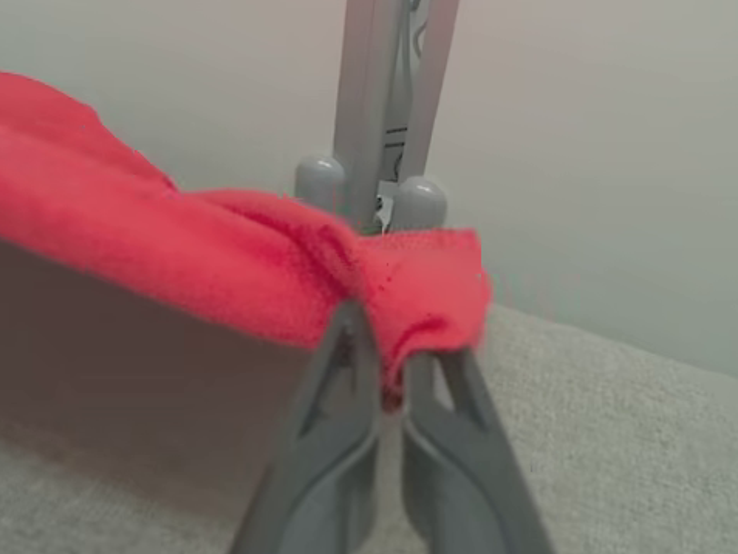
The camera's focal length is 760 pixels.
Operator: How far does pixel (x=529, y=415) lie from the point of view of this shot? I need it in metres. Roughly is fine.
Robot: It's roughly 0.22 metres from the lens.
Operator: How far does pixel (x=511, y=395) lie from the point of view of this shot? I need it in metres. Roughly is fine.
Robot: It's roughly 0.23 metres from the lens.
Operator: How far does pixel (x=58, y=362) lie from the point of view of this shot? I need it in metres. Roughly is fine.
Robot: It's roughly 0.21 metres from the lens.
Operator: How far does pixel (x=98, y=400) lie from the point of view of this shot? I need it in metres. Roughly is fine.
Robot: It's roughly 0.21 metres from the lens.
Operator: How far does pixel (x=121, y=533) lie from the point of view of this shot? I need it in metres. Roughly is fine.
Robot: It's roughly 0.18 metres from the lens.
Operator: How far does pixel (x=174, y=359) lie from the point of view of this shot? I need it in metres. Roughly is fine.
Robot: It's roughly 0.22 metres from the lens.
